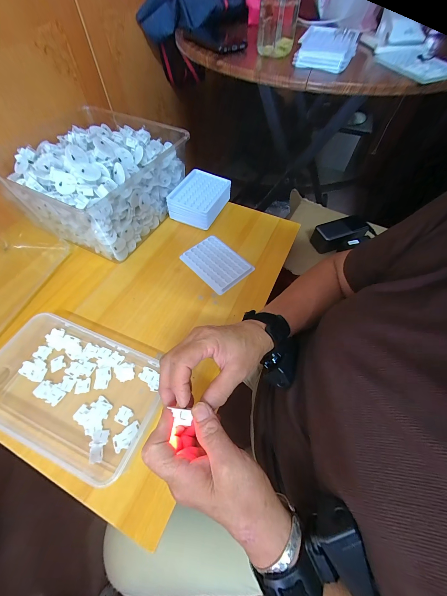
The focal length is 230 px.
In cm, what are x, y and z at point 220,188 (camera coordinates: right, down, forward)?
(-0.6, -25.6, 54.3)

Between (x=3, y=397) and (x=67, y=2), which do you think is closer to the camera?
(x=3, y=397)

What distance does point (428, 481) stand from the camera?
0.153 meters

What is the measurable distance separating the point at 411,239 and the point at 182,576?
0.493 metres

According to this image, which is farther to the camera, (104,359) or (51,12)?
(51,12)

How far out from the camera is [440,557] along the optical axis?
139 mm

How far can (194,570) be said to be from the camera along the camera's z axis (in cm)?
31.1

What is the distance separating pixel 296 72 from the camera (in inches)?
17.13

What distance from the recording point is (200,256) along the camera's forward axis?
0.478 metres

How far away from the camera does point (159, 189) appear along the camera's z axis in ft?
1.608

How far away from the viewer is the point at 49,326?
0.383 metres

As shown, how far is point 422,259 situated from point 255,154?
1.151 m

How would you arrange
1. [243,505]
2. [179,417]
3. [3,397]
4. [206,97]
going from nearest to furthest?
1. [243,505]
2. [179,417]
3. [3,397]
4. [206,97]

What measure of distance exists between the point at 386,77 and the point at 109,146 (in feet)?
1.669

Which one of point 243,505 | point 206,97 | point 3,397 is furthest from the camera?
point 206,97

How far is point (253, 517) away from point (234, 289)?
12.71 inches

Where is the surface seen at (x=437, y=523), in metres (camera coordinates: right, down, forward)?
(0.133, 0.140, 0.144)

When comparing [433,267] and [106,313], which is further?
[106,313]

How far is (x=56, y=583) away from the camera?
590 mm

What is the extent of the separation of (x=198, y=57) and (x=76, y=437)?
70.5 centimetres

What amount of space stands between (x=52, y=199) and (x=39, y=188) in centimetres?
3.8

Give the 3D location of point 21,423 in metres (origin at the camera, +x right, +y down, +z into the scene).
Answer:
(-0.278, 0.174, 0.321)

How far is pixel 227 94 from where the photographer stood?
2.347 ft
